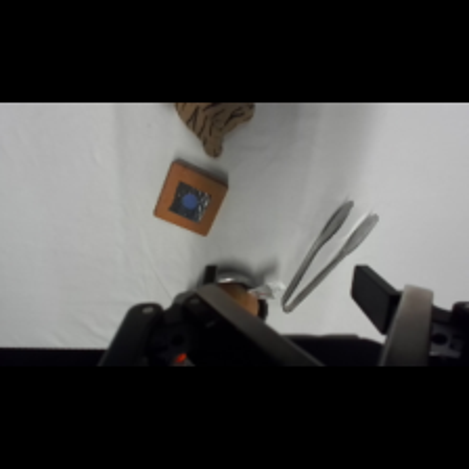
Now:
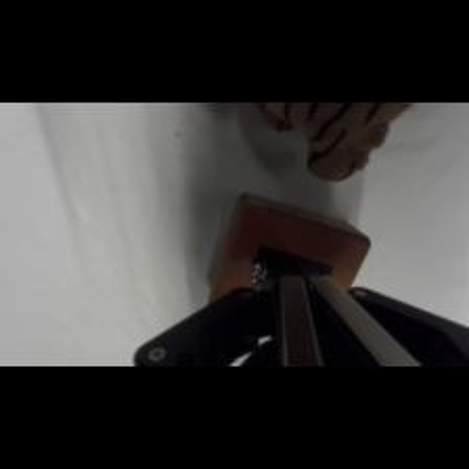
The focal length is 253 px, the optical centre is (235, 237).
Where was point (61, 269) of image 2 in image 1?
[81, 183]
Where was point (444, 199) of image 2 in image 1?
[272, 176]
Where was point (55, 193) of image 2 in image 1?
[85, 143]
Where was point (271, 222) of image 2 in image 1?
[184, 171]
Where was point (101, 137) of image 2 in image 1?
[112, 120]
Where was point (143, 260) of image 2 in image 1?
[125, 185]
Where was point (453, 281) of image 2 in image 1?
[277, 218]
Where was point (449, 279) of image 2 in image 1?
[275, 216]
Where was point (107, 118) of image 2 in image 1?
[116, 112]
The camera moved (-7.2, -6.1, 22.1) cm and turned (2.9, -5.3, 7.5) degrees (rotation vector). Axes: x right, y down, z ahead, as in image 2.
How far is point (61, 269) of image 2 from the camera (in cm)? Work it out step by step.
Same point in image 1: (81, 183)
Lens distortion: small
With the camera's turn undone = (81, 183) rotated by (-2.9, 5.3, -7.5) degrees = (108, 216)
Disparity in y = 216 - 269 = -53 px
Pixels from centre = 216 - 237 = -21 px
Depth = (focal length * move down - pixels from centre * move ahead) / disparity = (253 * (-6.1) - (-21) * 22.1) / (-53) = (-1543.3 - (-464.1)) / (-53) = -1079.2 / (-53) = 20.4 cm
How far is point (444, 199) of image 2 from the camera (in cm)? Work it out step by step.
Same point in image 1: (272, 176)
Lens distortion: small
With the camera's turn undone = (272, 176) rotated by (-2.9, 5.3, -7.5) degrees = (288, 183)
Disparity in x = 288 - 444 = -156 px
Pixels from centre = 288 - 235 = 53 px
Depth = (focal length * move right - pixels from centre * move ahead) / disparity = (253 * (-7.2) - 53 * 22.1) / (-156) = (-1821.6 - 1171.3) / (-156) = -2992.9 / (-156) = 19.2 cm
